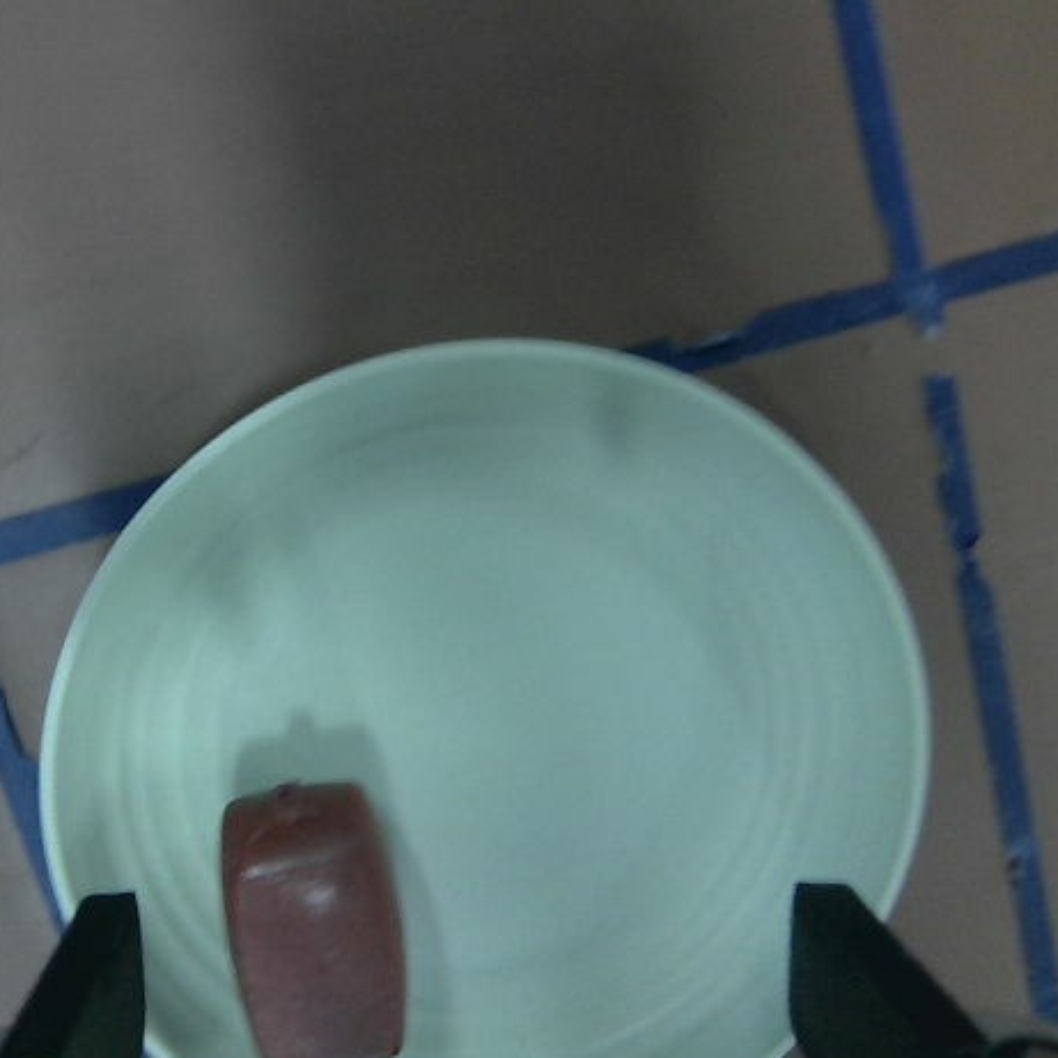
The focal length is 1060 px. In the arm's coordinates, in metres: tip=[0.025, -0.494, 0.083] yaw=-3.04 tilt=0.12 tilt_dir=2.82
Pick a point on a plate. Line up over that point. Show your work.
Plate: pixel (524, 588)
Spot straight below the gripper: (387, 717)
Error right in the picture ~ 0.033 m
Error up in the picture ~ 0.030 m
Picture right, in the arm's axes = (cos(yaw), sin(yaw)) = (cos(-3.04), sin(-3.04)) = (-0.995, -0.101)
Picture up, in the arm's axes = (-sin(yaw), cos(yaw)) = (0.101, -0.995)
Move = error right * picture right + error up * picture up = 0.033 * (-0.995, -0.101) + 0.030 * (0.101, -0.995) = (-0.030, -0.033) m
Goal = tip + move = (0.025, -0.494) + (-0.030, -0.033) = (-0.005, -0.527) m
Distance to move = sqrt((-0.030)**2 + (-0.033)**2) = 0.045 m
Lined up before moving (within 0.02 m)? 0.045 >= 0.02, so no
